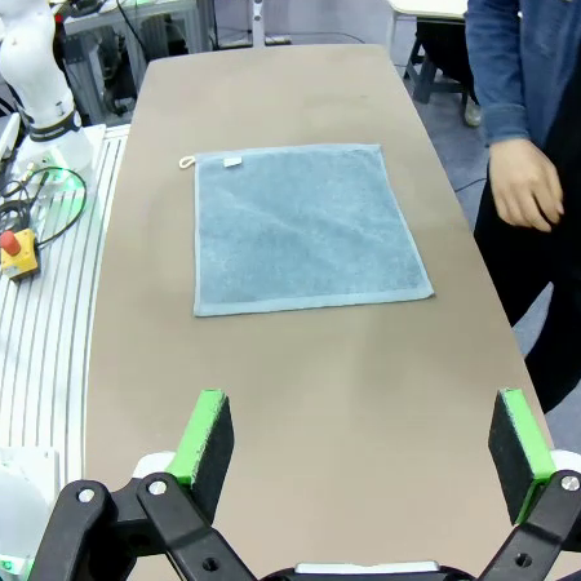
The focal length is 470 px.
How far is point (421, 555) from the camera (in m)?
0.469
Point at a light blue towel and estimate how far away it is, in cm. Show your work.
Position in the image: (302, 229)
Endpoints: (195, 235), (403, 219)
Span in the image = √((403 - 195)² + (235 - 219)²) = 209 px
Actual span ≈ 33.2 cm
Distance from the camera = focal length · actual span / span in the image = 470 · 33.2 / 209 = 74.7 cm
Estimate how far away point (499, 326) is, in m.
0.654
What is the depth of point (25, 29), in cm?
60.6
